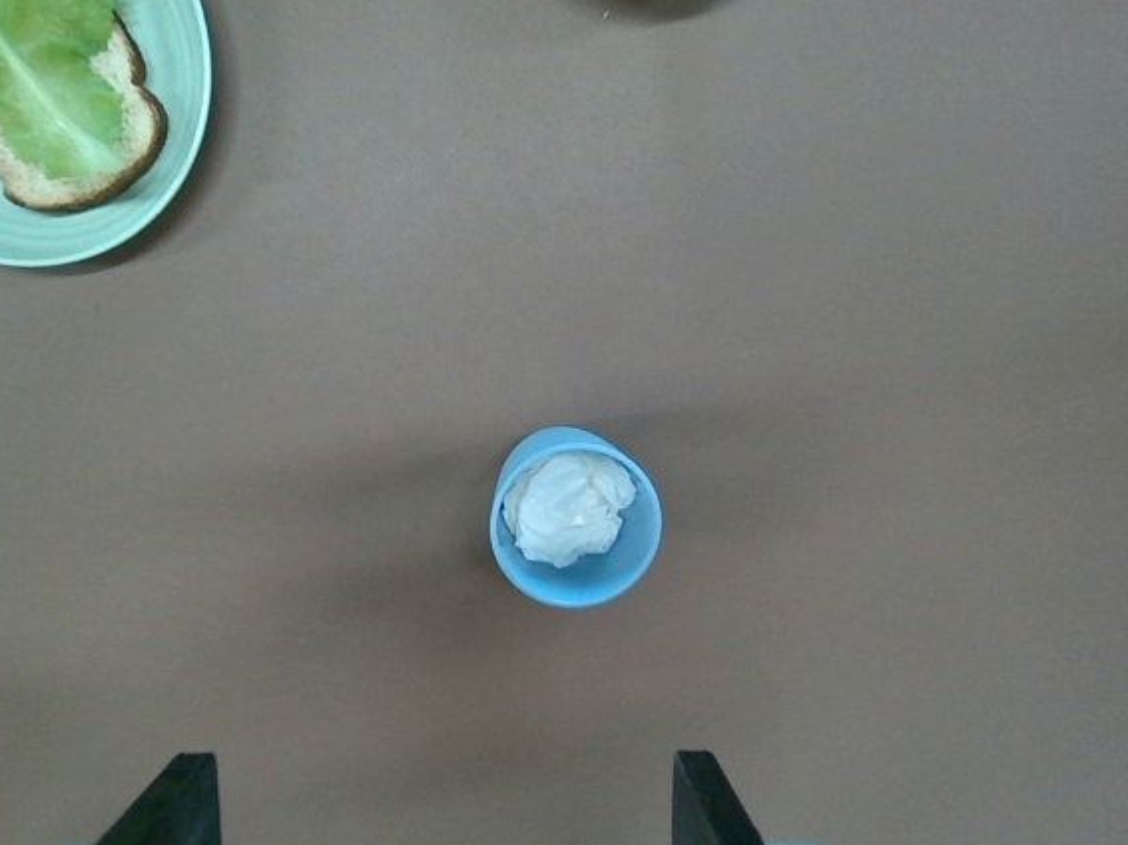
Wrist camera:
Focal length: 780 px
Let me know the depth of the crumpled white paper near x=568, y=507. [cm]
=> 39.6 cm
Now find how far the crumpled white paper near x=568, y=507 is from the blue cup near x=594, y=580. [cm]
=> 4.0 cm
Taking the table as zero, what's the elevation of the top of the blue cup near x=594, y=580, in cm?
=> 9.1 cm
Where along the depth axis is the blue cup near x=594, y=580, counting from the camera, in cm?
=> 38.3 cm
